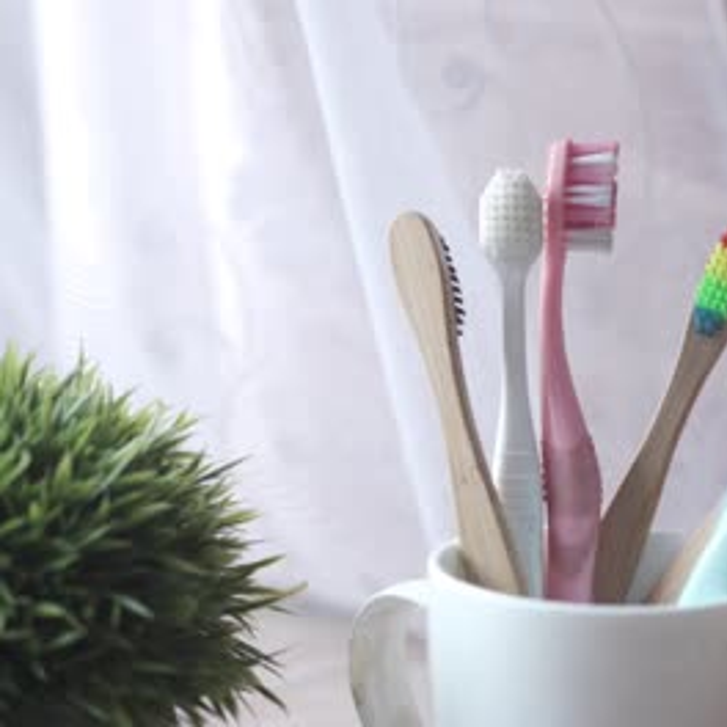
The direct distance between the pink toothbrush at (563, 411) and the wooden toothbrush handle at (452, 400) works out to 3.2 cm.
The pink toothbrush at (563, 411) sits 69.0 cm from the camera.
